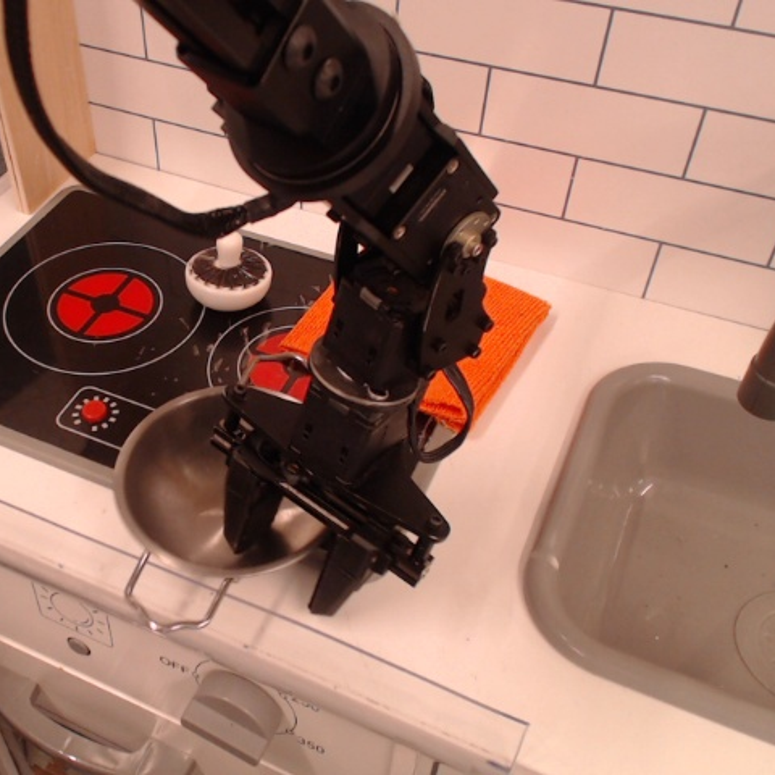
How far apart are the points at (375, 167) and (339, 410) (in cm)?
13.1
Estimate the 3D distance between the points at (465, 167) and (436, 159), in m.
0.010
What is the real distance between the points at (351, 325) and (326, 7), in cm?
14.0
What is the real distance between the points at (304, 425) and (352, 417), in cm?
2.3
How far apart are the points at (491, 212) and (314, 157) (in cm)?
9.1
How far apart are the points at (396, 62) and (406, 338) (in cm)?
11.1
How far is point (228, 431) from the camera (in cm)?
39.8
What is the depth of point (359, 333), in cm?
32.8
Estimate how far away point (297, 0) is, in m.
0.202
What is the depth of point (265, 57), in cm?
20.3
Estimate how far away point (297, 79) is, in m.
0.208
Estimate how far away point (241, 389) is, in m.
0.389
